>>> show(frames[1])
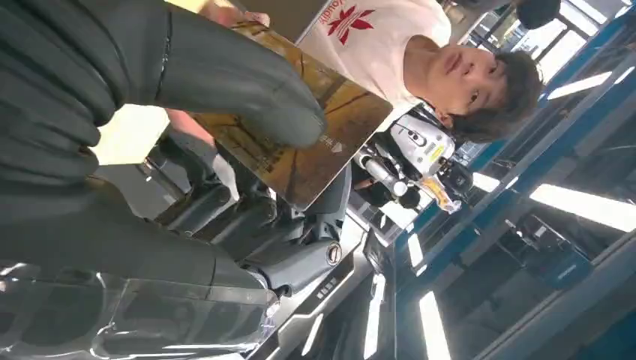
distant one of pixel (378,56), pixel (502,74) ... pixel (378,56)
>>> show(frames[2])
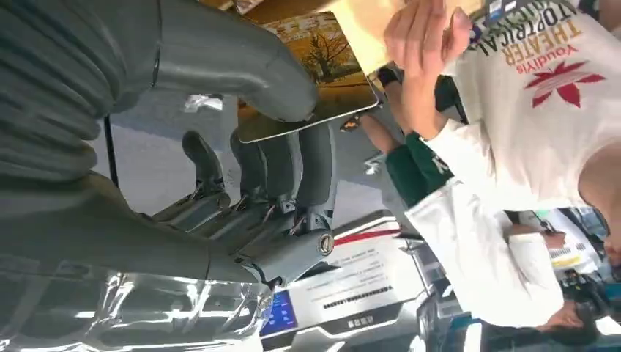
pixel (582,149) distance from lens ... 584mm
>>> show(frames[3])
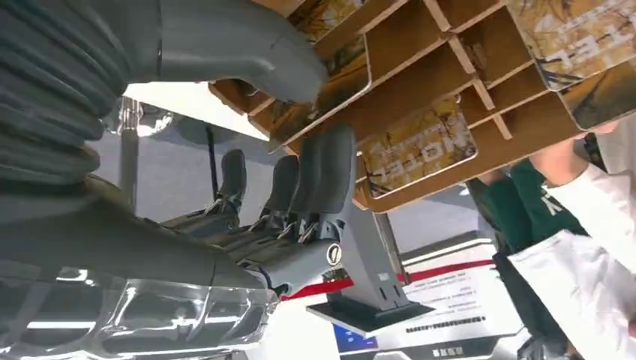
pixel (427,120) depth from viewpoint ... 158mm
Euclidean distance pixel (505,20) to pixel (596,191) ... 658mm
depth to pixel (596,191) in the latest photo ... 622mm
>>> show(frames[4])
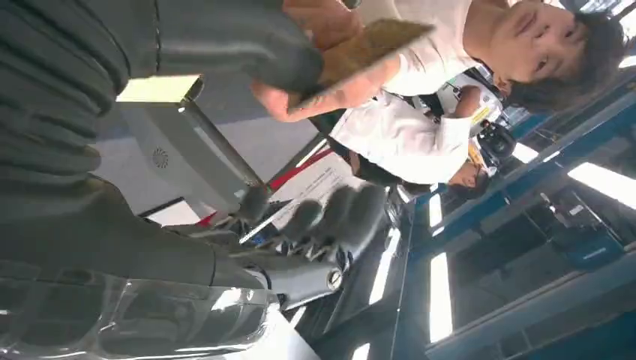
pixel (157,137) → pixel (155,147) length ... 43mm
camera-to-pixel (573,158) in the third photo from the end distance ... 595mm
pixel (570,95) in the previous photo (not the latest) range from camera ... 146mm
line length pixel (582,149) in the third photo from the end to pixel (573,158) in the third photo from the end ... 20mm
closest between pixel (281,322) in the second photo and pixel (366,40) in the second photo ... pixel (366,40) in the second photo
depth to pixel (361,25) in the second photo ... 453mm
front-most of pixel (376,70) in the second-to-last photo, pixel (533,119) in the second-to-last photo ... pixel (376,70) in the second-to-last photo
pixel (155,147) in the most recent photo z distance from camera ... 1400mm
